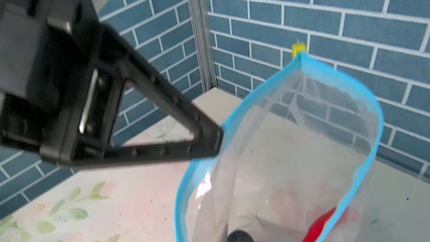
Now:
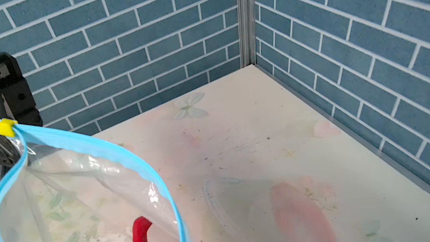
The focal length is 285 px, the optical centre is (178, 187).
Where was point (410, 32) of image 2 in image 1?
[366, 38]
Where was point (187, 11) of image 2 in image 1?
[149, 44]
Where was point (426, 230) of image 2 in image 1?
[419, 207]
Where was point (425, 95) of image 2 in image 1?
[388, 90]
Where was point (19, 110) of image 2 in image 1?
moved
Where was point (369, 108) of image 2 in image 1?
[336, 109]
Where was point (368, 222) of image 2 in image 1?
[368, 210]
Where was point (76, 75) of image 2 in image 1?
hidden
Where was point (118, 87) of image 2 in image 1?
hidden
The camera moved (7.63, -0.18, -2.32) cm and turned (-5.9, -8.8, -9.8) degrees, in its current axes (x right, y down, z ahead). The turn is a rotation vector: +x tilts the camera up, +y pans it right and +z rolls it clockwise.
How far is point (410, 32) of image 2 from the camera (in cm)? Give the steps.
Match in image 1: (366, 38)
Lens distortion: small, but non-square pixels can throw off triangulation
Estimated depth ≈ 40.7 cm
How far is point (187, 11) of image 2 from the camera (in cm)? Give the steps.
Match in image 1: (149, 44)
Lens distortion: small, but non-square pixels can throw off triangulation
Estimated depth ≈ 69.2 cm
